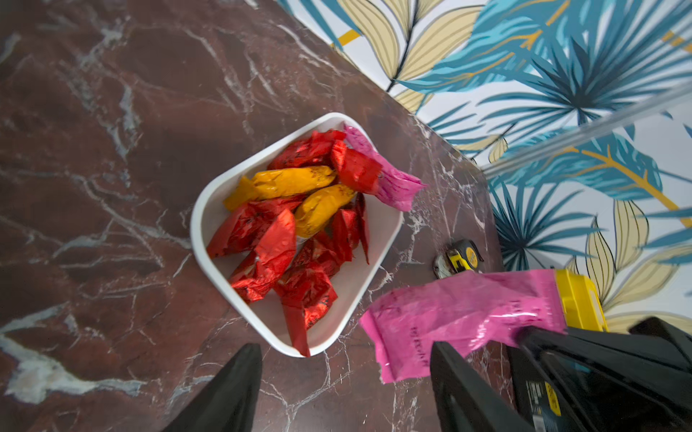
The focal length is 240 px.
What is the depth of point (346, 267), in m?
0.301
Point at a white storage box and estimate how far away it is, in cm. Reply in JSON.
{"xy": [335, 320], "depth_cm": 23.2}
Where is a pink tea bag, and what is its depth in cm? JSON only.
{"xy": [469, 309], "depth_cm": 15.0}
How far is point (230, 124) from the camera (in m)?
0.274
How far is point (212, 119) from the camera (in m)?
0.262
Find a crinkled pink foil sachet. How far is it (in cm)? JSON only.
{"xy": [400, 186], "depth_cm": 29.4}
